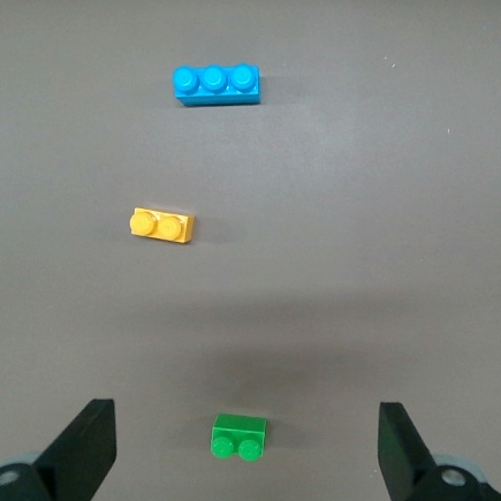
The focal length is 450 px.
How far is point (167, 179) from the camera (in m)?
0.54
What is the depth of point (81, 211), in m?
0.55
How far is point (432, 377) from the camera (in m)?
0.56
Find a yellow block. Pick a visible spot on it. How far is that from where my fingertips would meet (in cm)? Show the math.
Where the fingertips would meet: at (249, 411), depth ≈ 16.4 cm
Yellow block: at (157, 225), depth ≈ 50.5 cm
Ahead = object depth − fingertip depth = 50.5 − 16.4 = 34.1 cm
Right of the fingertips ≈ -12.6 cm
Down from the fingertips ≈ -8.2 cm
Straight-line distance = √(ahead² + right² + down²) = √(34.1² + (-12.6)² + (-8.2)²) = 37.3 cm
